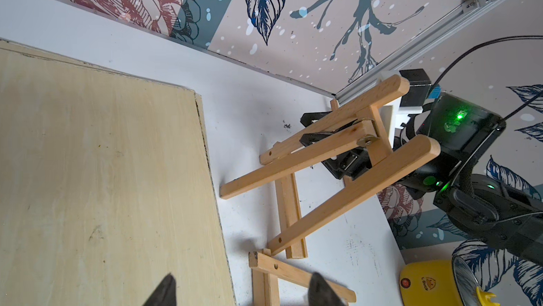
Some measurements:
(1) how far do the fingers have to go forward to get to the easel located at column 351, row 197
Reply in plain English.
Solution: 14.3 centimeters ahead.
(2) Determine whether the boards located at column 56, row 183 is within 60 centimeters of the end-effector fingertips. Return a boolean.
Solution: true
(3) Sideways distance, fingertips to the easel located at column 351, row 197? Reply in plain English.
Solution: About 12.1 centimeters to the right, I think.
